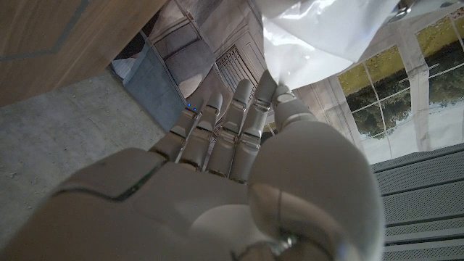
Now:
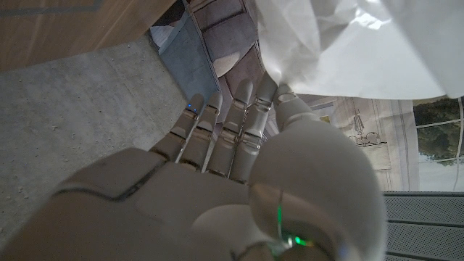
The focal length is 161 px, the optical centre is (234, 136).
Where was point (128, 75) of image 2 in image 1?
[93, 109]
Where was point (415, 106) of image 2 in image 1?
[346, 97]
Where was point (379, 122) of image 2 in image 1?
[325, 114]
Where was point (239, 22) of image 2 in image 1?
[197, 48]
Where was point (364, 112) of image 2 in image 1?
[313, 108]
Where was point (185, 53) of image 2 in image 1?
[150, 80]
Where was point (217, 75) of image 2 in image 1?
[184, 96]
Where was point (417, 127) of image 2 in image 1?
[352, 113]
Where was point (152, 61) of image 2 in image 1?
[117, 93]
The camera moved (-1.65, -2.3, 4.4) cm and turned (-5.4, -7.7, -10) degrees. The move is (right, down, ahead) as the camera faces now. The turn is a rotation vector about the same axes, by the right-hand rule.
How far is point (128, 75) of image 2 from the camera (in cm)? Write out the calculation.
Match in image 1: (93, 109)
Lens distortion: small
With the camera's turn undone = (93, 109) rotated by (5.4, 7.7, 10) degrees = (132, 76)
Disparity in x = 132 − 128 = 4 px, too small to triangulate
Depth by eye ≈ 58.0 cm
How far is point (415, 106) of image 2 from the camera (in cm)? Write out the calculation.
Match in image 1: (346, 97)
Lens distortion: small
With the camera's turn undone = (346, 97) rotated by (5.4, 7.7, 10) degrees = (392, 100)
Disparity in x = 392 − 415 = -23 px
Pixels from centre = 392 − 234 = 158 px
Depth = (focal length × move right − pixels from centre × move ahead) / disparity = (161 × (-1.65) − 158 × 4.4) / (-23) = (-265.65 − 695.2) / (-23) = -960.85 / (-23) = 41.8 cm
